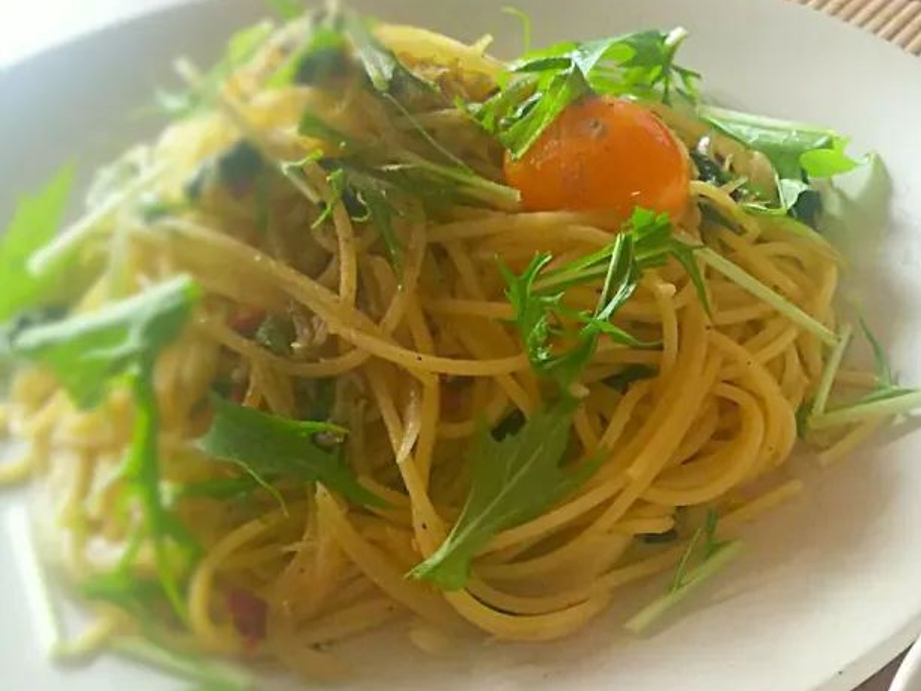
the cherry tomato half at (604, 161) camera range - 30 cm.
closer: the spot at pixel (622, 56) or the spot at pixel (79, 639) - The spot at pixel (79, 639).
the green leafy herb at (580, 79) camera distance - 29 cm.
